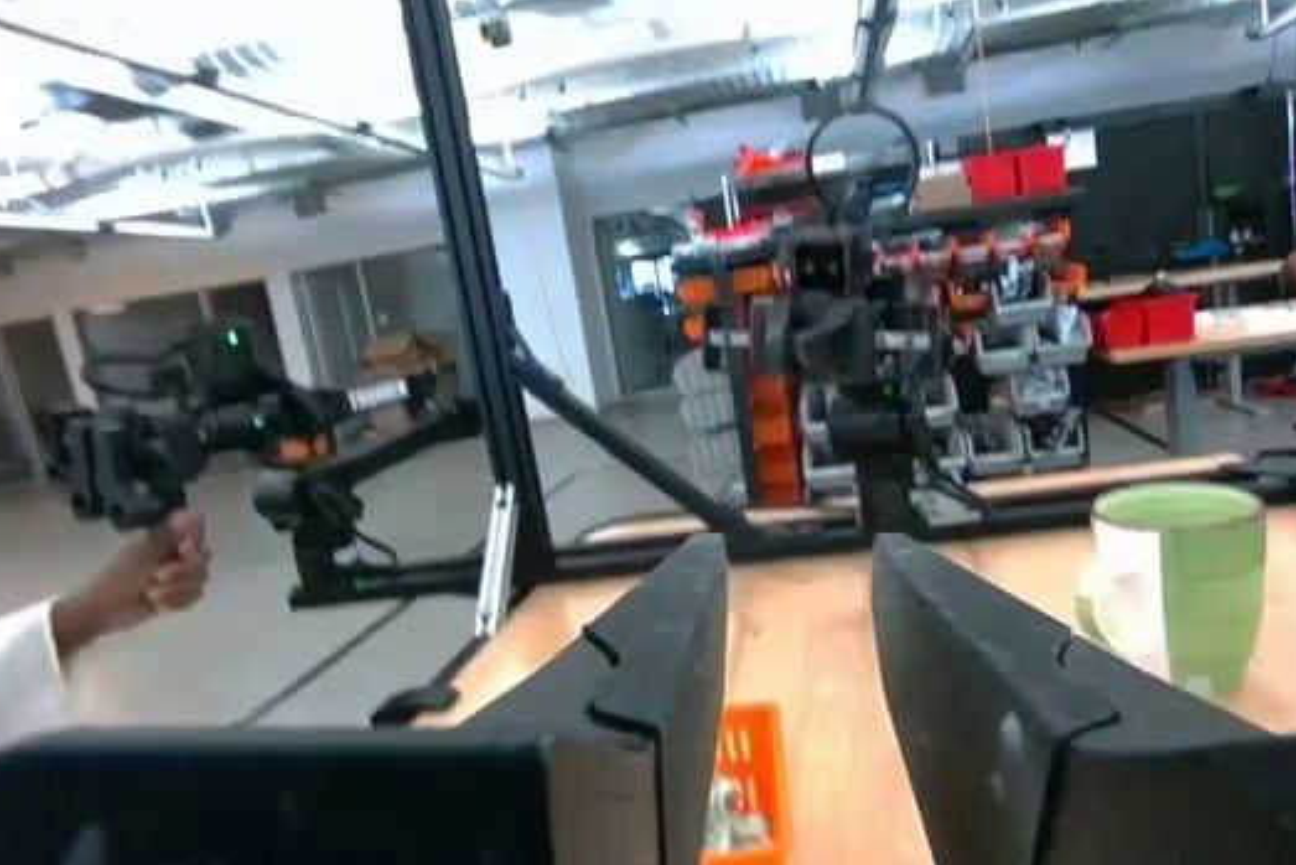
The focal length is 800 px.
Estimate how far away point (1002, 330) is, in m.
2.176
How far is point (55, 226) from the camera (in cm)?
458.4
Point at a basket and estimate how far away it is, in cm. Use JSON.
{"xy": [749, 762], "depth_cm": 40.4}
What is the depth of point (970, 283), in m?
2.185
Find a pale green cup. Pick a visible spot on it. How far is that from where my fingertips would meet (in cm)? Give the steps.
Where the fingertips would meet: pixel (795, 569), depth ≈ 10.9 cm
Pale green cup: pixel (1173, 576), depth ≈ 42.7 cm
Ahead = object depth - fingertip depth = 42.7 - 10.9 = 31.8 cm
Right of the fingertips ≈ 23.4 cm
Down from the fingertips ≈ 5.8 cm
Straight-line distance = √(ahead² + right² + down²) = √(31.8² + 23.4² + 5.8²) = 39.9 cm
